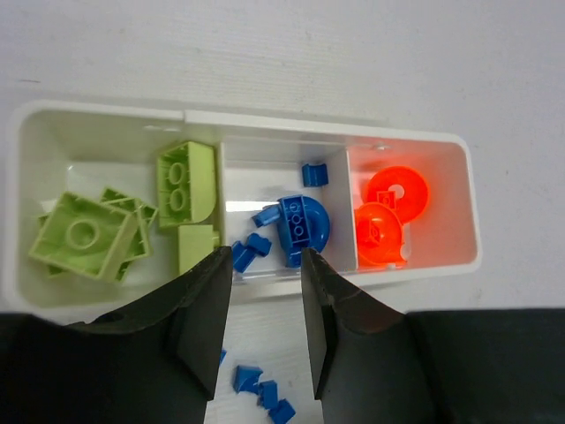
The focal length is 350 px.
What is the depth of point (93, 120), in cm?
17.1
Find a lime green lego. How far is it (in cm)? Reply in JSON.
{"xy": [187, 165], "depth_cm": 20.5}
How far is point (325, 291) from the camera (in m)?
0.095
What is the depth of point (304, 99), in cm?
27.7
